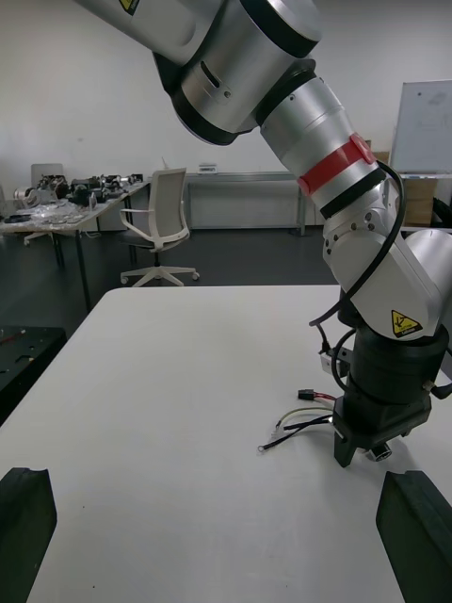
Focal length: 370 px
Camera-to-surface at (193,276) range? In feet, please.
11.0 feet

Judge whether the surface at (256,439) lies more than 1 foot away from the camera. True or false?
true

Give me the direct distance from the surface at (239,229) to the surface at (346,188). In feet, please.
16.2 feet

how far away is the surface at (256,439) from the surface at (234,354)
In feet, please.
0.8 feet

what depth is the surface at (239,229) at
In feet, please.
17.0 feet

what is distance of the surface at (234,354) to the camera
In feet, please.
2.4 feet

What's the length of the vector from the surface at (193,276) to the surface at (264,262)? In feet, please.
2.8 feet

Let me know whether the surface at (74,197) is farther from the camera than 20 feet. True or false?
false

